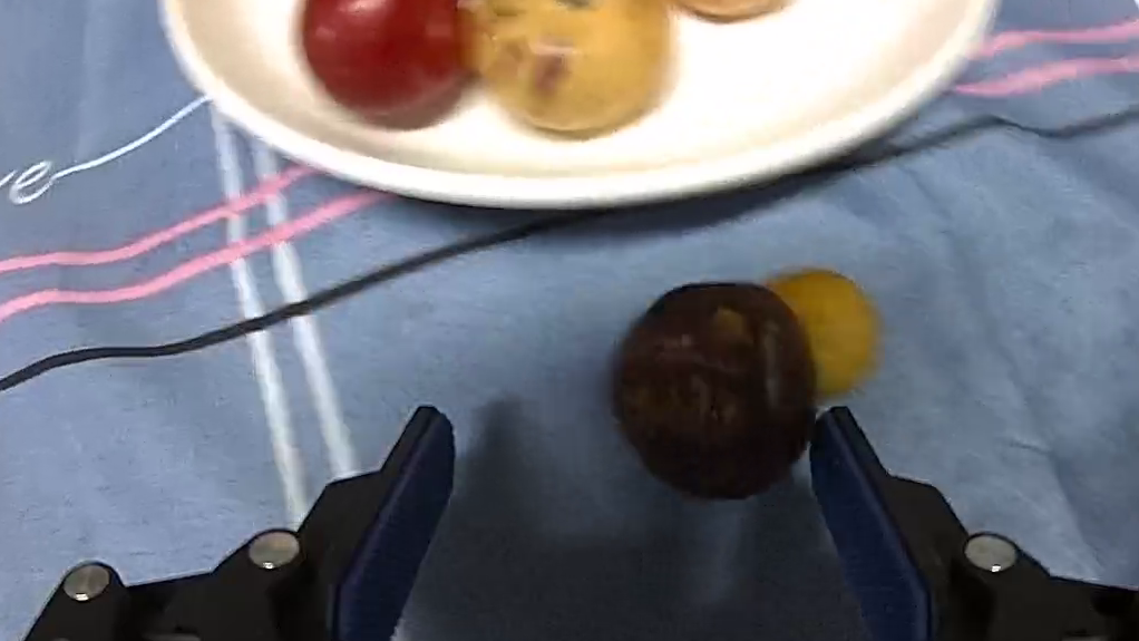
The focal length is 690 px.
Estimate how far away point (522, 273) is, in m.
0.15
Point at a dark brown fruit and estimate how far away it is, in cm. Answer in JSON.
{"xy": [712, 390], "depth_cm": 11.5}
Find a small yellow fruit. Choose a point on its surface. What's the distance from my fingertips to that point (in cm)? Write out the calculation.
Where the fingertips would meet: at (626, 416), depth: about 13.1 cm
Small yellow fruit: at (836, 330), depth: about 13.0 cm
Forward = object depth - fingertip depth = 13.0 - 13.1 = -0.1 cm
Right of the fingertips: about 4.2 cm
Down from the fingertips: about -1.7 cm
Distance = sqrt(forward^2 + right^2 + down^2) = sqrt((-0.1)^2 + 4.2^2 + (-1.7)^2) = 4.5 cm
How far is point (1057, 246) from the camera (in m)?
0.15
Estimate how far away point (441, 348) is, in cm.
14.6
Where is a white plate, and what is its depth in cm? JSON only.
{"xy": [740, 118], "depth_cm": 16.2}
